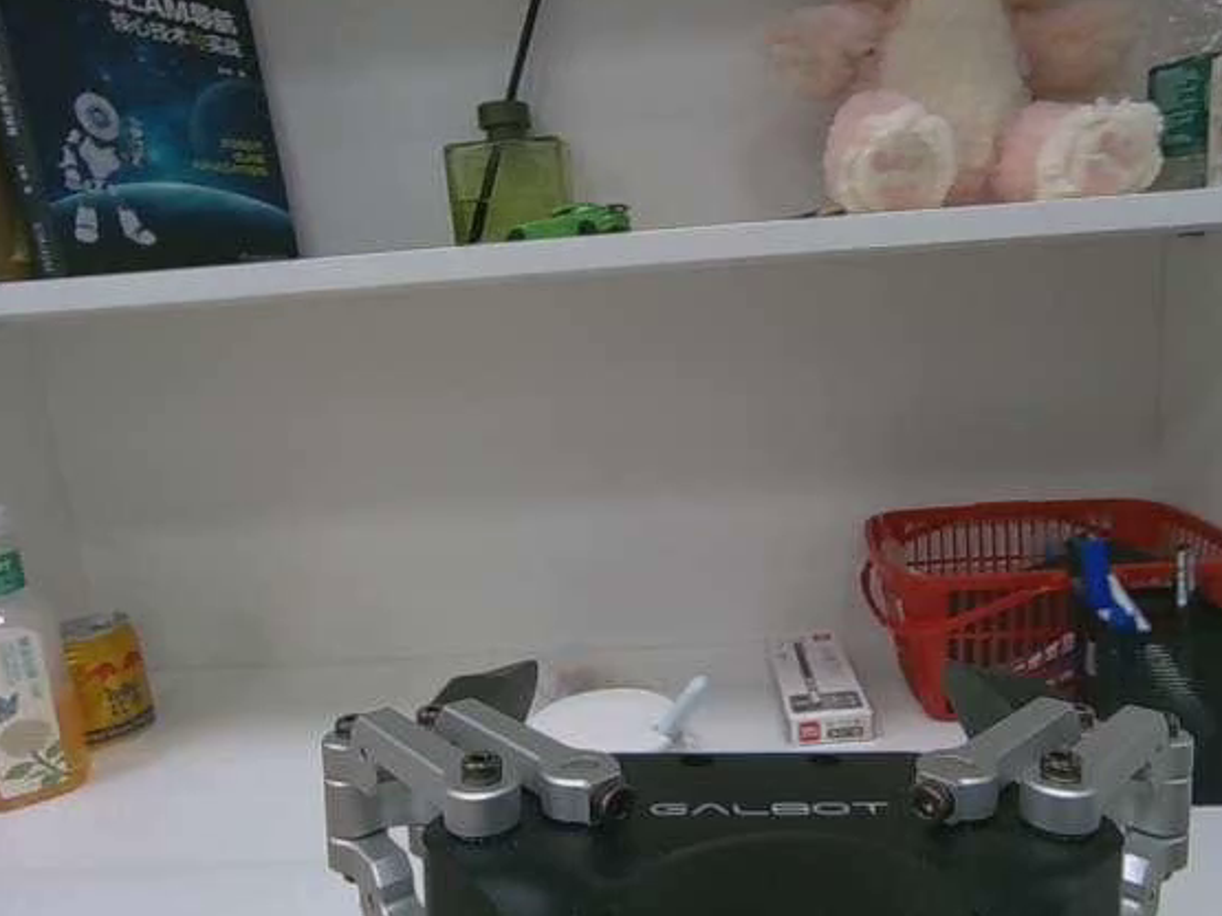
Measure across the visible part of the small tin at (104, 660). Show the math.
Actual size ≈ 9.3 cm
Edges: (93, 618), (124, 733)
Size in the image = √((124 - 93)² + (733 - 618)²) = 119 px
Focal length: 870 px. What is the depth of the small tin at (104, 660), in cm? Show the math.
Distance from the camera = focal length · actual size / size in the image = 870 · 9.3 / 119 = 68.0 cm
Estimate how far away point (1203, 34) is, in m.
0.526
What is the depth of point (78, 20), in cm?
55.9
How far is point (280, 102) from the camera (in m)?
0.691
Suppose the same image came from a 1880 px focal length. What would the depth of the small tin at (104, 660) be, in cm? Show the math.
Distance from the camera = focal length · actual size / size in the image = 1880 · 9.3 / 119 = 146.9 cm
